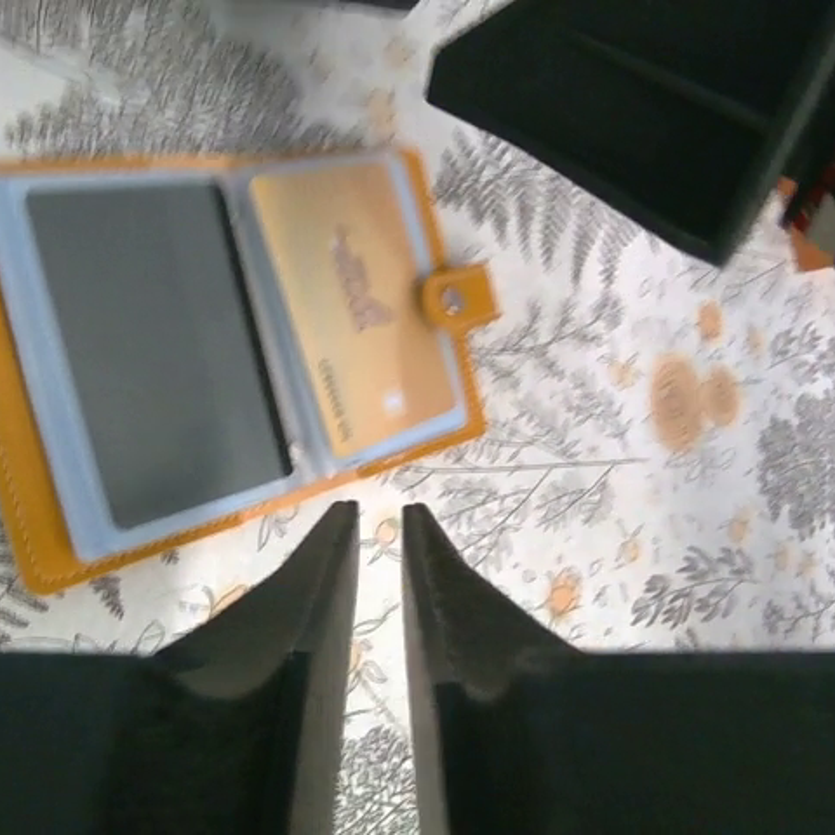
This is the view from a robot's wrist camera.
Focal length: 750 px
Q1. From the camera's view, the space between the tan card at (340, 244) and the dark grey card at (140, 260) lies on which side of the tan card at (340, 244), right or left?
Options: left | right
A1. left

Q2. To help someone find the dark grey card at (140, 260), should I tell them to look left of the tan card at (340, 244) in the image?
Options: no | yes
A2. yes

